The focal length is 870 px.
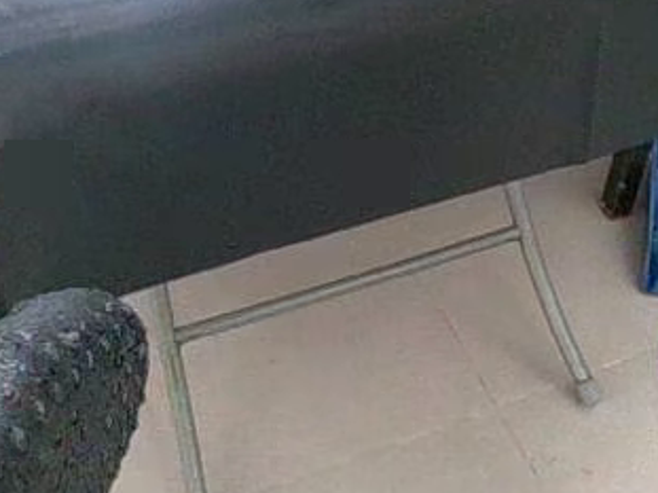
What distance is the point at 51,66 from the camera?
0.872 feet

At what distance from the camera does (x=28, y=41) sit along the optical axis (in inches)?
10.41

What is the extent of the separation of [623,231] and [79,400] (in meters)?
1.16

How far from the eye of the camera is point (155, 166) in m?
0.29

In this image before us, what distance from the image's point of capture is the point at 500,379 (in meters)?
1.01

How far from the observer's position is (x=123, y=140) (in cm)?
28.1

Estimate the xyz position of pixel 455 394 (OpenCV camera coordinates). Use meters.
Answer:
(0.148, 0.172, 0.996)

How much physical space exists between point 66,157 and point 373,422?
745 mm

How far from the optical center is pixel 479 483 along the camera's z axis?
92.0 centimetres

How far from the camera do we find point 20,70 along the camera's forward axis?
264 mm

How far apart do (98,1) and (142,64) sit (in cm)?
2.6

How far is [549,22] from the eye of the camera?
30.1 cm

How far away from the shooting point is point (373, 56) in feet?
0.95

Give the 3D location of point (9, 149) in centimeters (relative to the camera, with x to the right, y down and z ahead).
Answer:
(-10.1, -3.1, 27.1)

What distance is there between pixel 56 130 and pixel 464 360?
32.05 inches

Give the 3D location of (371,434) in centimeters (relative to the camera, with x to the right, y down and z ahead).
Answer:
(4.8, 21.2, 96.5)
